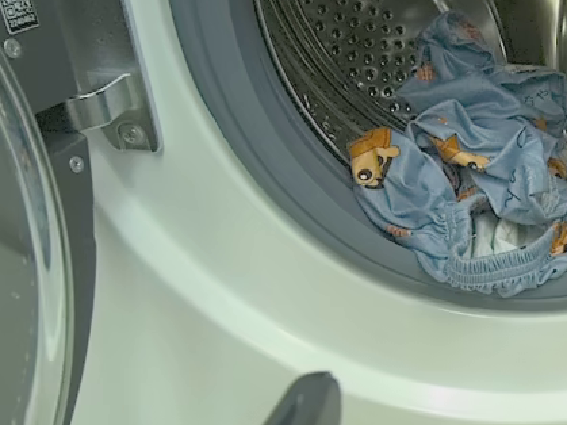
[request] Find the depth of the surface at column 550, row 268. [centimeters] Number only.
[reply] 34.0
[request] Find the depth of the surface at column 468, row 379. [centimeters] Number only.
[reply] 39.0
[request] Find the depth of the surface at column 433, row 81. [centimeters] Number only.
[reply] 45.3
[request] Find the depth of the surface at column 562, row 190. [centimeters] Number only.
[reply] 36.2
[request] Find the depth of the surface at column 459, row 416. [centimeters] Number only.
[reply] 39.1
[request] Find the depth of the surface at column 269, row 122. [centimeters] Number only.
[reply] 33.9
